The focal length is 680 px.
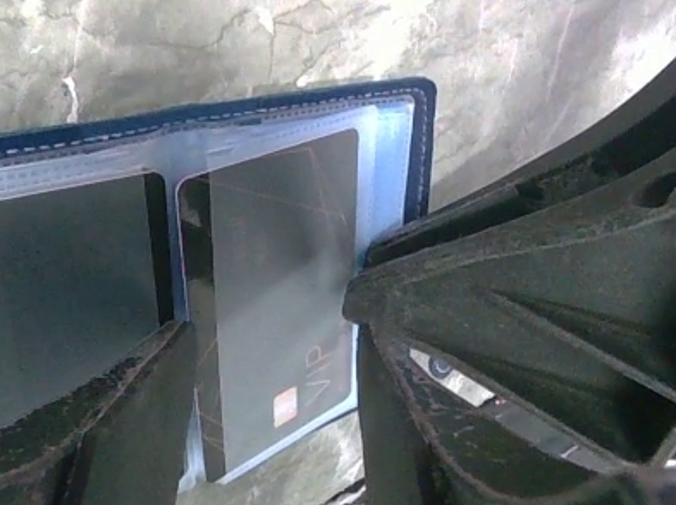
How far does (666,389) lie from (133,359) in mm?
103

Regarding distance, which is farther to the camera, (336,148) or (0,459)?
(336,148)

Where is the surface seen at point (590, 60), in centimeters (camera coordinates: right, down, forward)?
(8.7, -6.6, 23.6)

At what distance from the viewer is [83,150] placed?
133mm

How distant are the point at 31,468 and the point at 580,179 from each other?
134mm

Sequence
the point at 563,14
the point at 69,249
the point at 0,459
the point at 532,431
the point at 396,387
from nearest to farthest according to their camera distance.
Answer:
the point at 0,459 → the point at 396,387 → the point at 69,249 → the point at 563,14 → the point at 532,431

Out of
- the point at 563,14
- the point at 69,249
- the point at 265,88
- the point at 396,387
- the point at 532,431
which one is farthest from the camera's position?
the point at 532,431

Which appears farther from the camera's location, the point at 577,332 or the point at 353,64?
the point at 353,64

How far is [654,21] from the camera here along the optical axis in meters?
0.251

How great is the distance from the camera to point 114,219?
0.139 m

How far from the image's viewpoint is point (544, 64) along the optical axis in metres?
0.221

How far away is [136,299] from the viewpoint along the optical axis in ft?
0.489

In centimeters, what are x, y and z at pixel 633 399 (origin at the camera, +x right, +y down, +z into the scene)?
(6.5, 3.3, 15.2)

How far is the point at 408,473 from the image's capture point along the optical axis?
2.84 inches

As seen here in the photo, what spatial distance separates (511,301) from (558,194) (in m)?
0.031

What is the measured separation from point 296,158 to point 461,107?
67 millimetres

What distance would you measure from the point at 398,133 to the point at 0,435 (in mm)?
129

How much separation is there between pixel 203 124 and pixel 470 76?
0.090 metres

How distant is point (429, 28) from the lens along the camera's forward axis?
185 millimetres

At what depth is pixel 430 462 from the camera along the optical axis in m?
0.076

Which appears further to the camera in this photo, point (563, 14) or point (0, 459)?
point (563, 14)

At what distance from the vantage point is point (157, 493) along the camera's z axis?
0.102 m

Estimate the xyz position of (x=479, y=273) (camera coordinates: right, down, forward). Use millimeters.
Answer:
(31, 5, 152)
